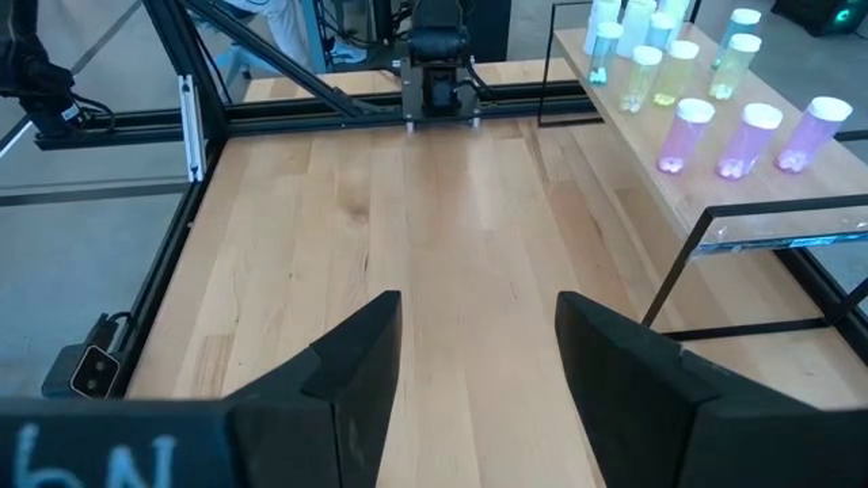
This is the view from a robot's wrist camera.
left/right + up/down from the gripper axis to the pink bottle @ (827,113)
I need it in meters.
right 0.307 meters, then up 0.031 meters
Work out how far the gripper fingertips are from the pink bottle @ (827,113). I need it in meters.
0.406 meters
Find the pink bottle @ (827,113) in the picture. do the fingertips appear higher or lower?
lower
